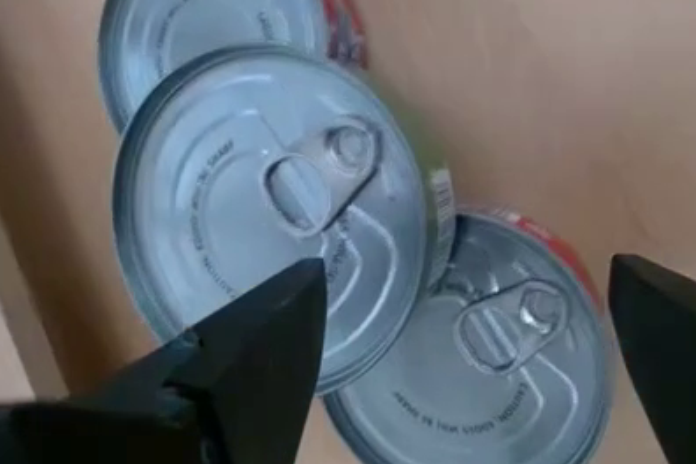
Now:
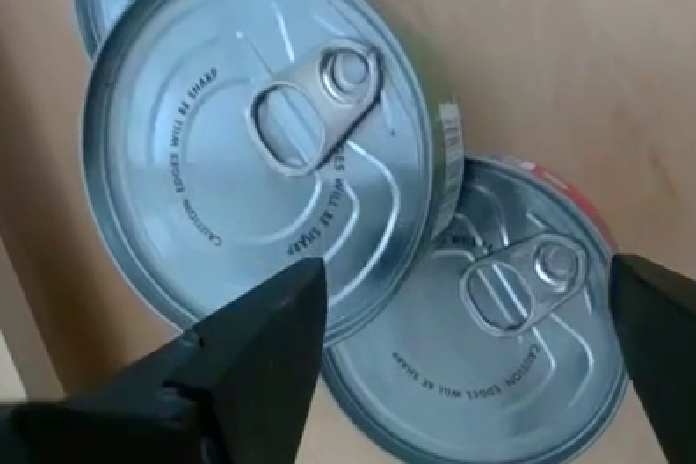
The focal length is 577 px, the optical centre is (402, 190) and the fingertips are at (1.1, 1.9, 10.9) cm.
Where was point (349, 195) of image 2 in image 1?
[352, 253]
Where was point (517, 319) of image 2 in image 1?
[506, 358]
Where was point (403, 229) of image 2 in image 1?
[401, 283]
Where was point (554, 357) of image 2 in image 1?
[541, 394]
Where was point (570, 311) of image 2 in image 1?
[554, 351]
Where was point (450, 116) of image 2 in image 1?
[442, 181]
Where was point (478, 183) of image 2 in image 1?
[469, 236]
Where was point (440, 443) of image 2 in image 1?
out of view
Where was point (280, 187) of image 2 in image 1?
[290, 246]
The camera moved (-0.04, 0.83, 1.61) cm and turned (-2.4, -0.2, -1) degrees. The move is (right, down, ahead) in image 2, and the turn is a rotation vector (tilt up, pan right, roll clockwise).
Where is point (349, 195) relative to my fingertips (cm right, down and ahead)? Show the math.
Match in image 1: (352, 253)
Lens distortion: small
Corrected for the turn = (352, 253) rotated by (2.4, 0.2, 1) degrees = (353, 228)
Shift in y = 228 - 195 = 33 px
Pixels from centre = 228 - 190 = 38 px
Depth = (focal length × move down - pixels from centre × move ahead) / shift = (577 × 0.83 - 38 × 1.61) / 33 = (478.91 - 61.18) / 33 = 417.73 / 33 = 12.7 cm
Right of the camera = (x - centre x) × depth / focal length = (349 - 402) × 12.7 / 577 = -1.2 cm
Down from the camera = (y - centre y) × depth / focal length = (195 - 190) × 12.7 / 577 = 0.1 cm
Offset = (right, down, depth) - fingertips = (-1.2, 0.1, 12.7) - (1.1, 1.9, 10.9) = (-2.3, -1.8, 1.8) cm
Between the fingers? no
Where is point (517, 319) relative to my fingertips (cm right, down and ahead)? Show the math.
Match in image 1: (506, 358)
Lens distortion: small, but there's too little parallax to triangulate reliably
Depth ≈ 14.8 cm
Right of the camera = (x - centre x) × depth / focal length = (517 - 402) × 14.8 / 577 = 2.9 cm
Down from the camera = (y - centre y) × depth / focal length = (319 - 190) × 14.8 / 577 = 3.3 cm
Offset = (right, down, depth) - fingertips = (2.9, 3.3, 14.8) - (1.1, 1.9, 10.9) = (1.8, 1.4, 3.9) cm
Between the fingers? no
